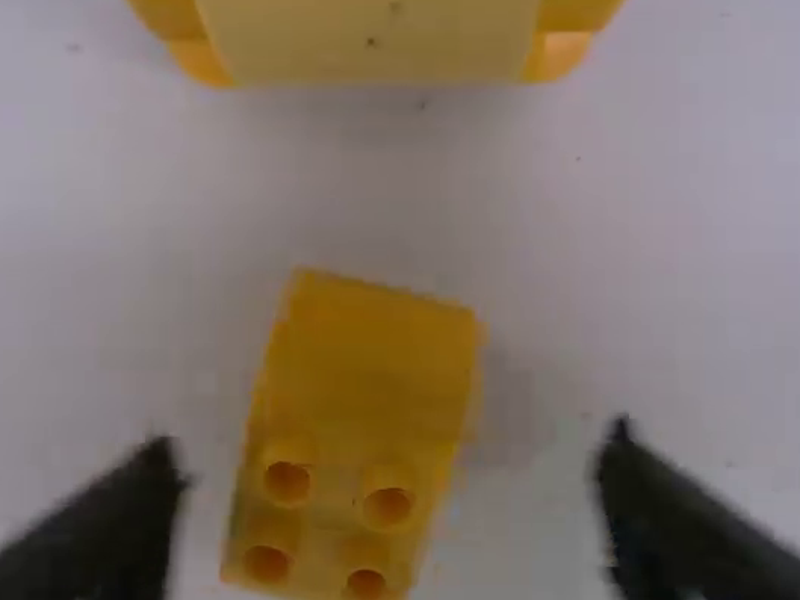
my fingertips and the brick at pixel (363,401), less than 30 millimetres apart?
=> Yes.
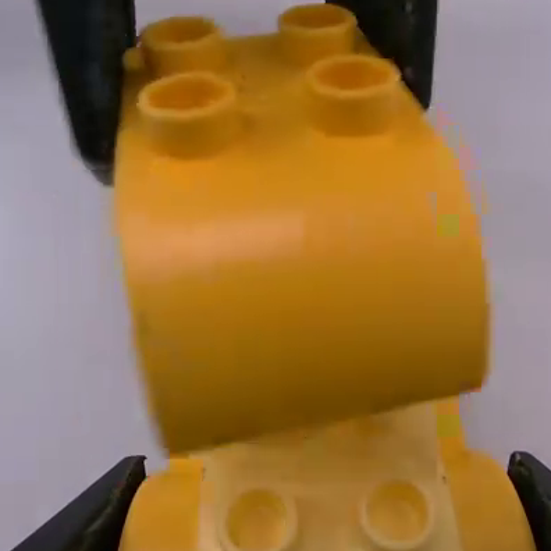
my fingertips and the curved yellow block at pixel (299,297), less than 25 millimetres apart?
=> No.
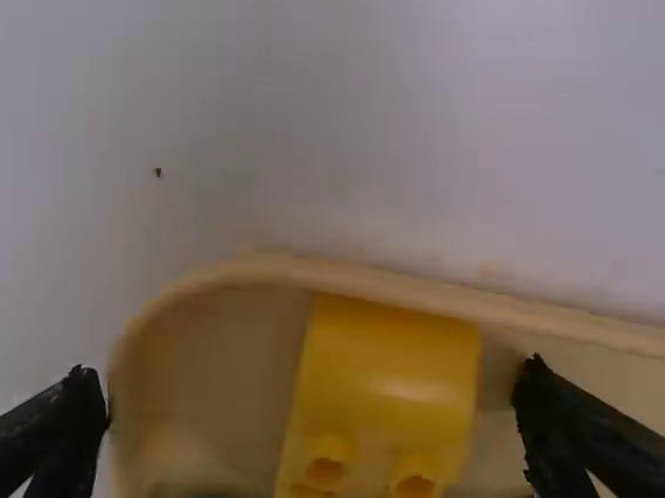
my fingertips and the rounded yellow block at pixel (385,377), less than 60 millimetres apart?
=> Yes.
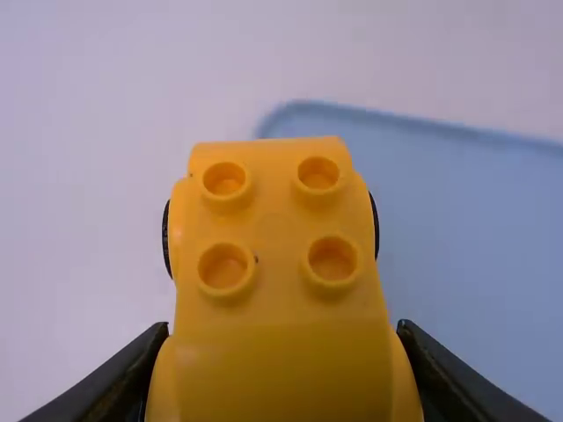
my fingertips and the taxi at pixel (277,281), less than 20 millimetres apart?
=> No.
